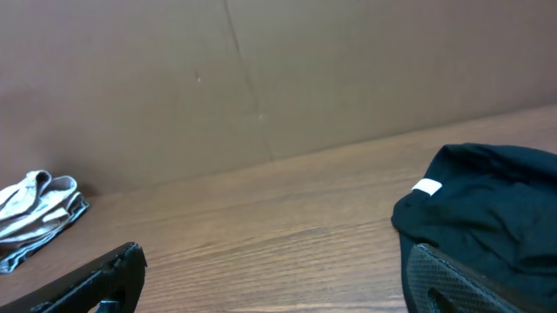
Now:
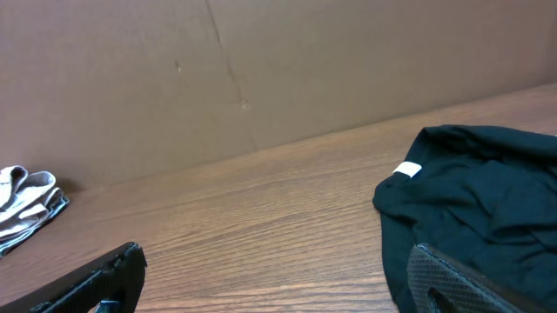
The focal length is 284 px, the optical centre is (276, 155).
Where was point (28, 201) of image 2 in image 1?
[51, 205]
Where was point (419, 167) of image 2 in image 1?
[440, 185]
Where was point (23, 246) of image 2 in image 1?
[45, 249]
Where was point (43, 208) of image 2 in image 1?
[65, 212]
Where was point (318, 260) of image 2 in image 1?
[335, 279]
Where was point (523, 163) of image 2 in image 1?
[553, 188]
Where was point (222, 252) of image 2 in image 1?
[238, 266]
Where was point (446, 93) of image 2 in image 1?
[467, 107]
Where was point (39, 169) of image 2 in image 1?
[61, 174]
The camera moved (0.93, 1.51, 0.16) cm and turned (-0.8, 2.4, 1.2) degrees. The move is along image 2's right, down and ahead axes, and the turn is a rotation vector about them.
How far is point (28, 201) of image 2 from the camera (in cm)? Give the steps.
Same point in image 1: (51, 205)
Lens distortion: small
Corrected for the turn = (51, 205) rotated by (0.8, -2.4, -1.2) degrees = (33, 208)
Parallax in y = 208 - 201 = 7 px, too small to triangulate
Depth ~ 60.1 cm
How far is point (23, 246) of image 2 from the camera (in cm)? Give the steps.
Same point in image 1: (45, 249)
Lens distortion: small
Corrected for the turn = (45, 249) rotated by (0.8, -2.4, -1.2) degrees = (28, 253)
Parallax in y = 253 - 246 = 7 px, too small to triangulate
Depth ~ 55.7 cm
